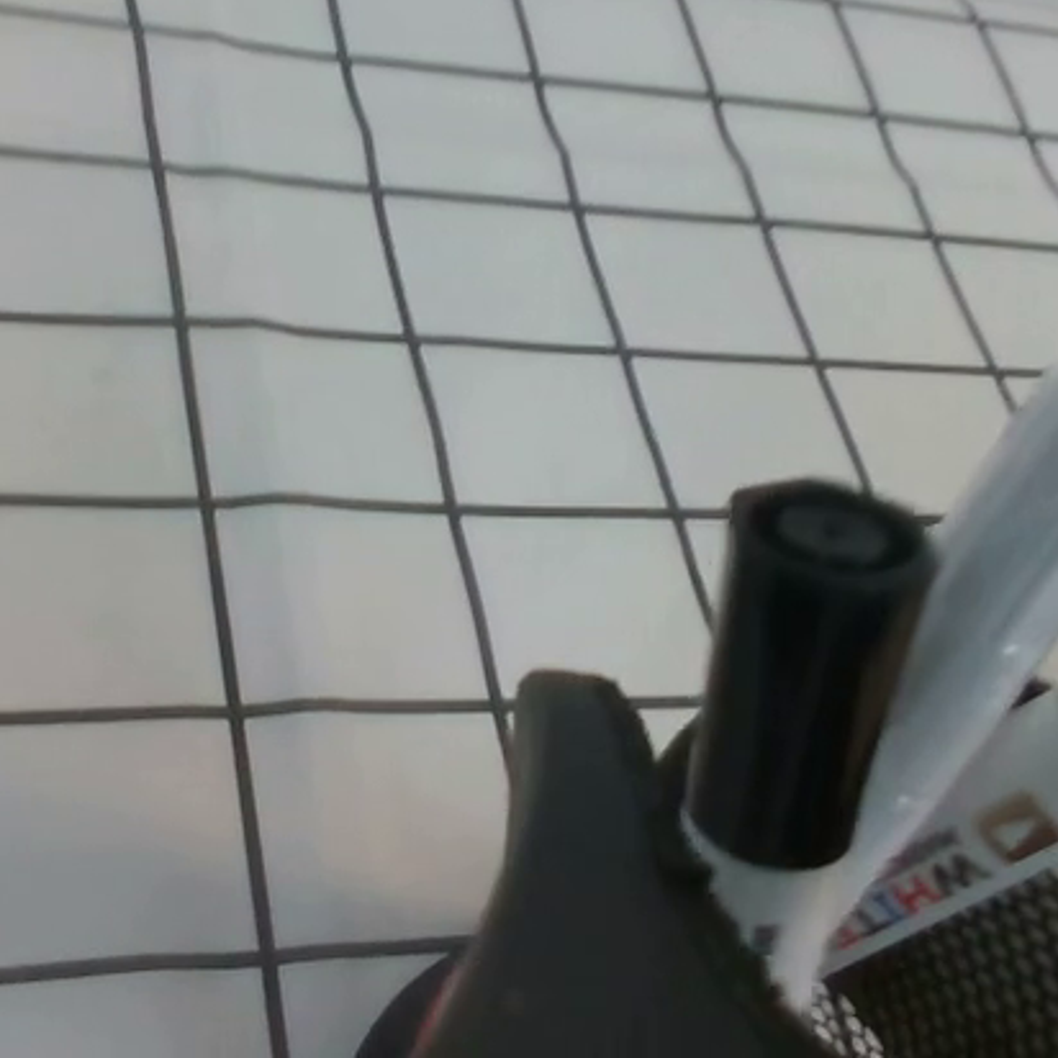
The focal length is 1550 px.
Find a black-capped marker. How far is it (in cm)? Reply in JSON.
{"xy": [799, 674], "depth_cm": 12.2}
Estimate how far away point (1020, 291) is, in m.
0.373
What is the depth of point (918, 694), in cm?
14.5
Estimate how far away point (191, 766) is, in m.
0.244
